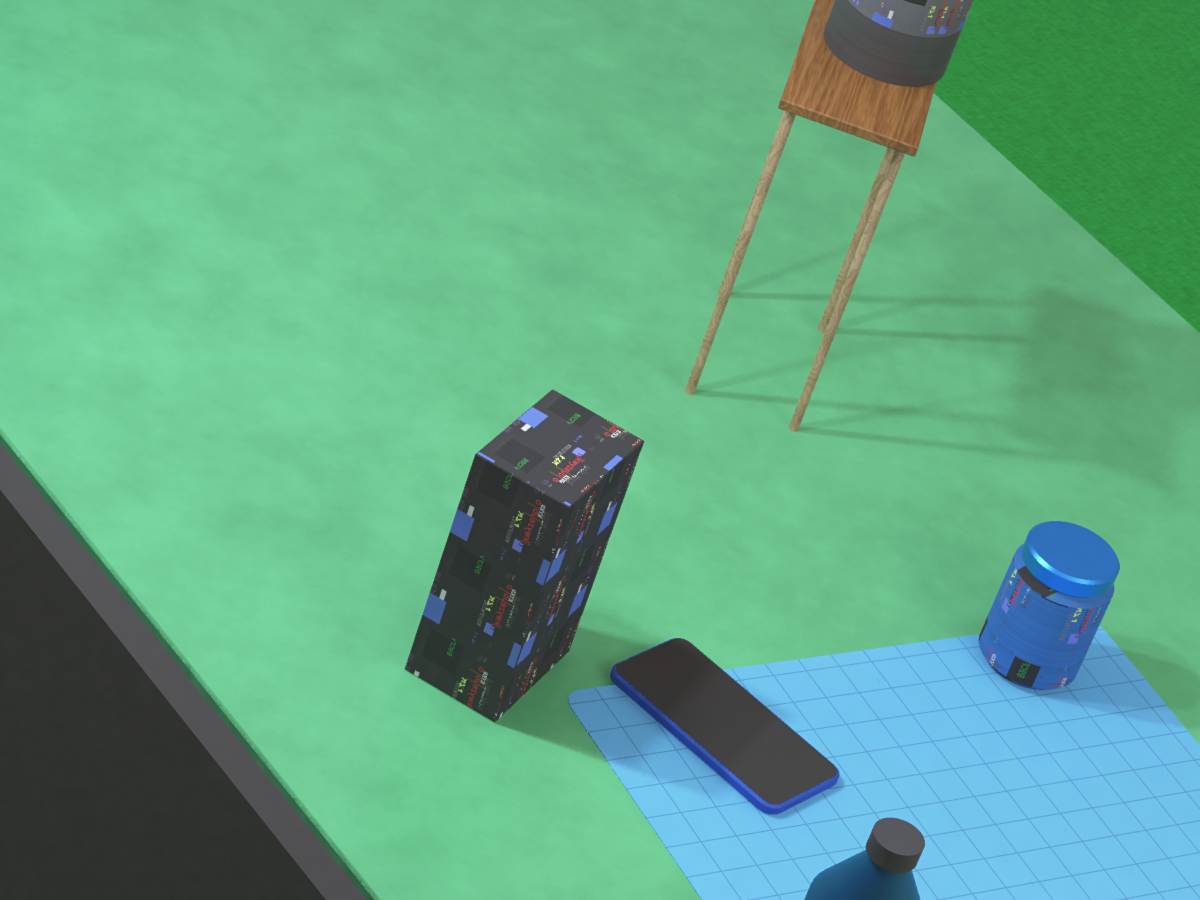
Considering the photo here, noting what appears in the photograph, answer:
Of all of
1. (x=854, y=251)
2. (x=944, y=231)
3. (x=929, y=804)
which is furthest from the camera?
(x=944, y=231)

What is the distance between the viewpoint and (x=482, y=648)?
241.6 centimetres

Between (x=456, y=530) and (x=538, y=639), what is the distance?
3.67 inches

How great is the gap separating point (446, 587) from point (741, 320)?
536 mm

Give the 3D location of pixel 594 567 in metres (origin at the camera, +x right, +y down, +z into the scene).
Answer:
(-0.003, 0.073, 2.462)

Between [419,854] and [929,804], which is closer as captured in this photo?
[419,854]

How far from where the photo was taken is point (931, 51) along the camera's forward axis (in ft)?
8.78

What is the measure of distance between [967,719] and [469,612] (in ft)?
1.20

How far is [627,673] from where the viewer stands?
249.8 cm

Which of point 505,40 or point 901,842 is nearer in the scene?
point 901,842

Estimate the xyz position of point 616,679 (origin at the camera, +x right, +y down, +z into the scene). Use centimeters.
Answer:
(1.0, 14.4, 249.5)

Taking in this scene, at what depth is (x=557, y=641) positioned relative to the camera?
8.115ft

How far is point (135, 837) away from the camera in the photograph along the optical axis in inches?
83.07

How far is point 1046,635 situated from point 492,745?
397 millimetres

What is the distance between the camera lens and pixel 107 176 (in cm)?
279.5

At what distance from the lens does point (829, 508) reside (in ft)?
8.92

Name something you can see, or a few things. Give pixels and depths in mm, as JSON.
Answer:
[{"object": "box", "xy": [523, 554], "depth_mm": 2371}]

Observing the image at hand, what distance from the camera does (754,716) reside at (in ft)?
8.20
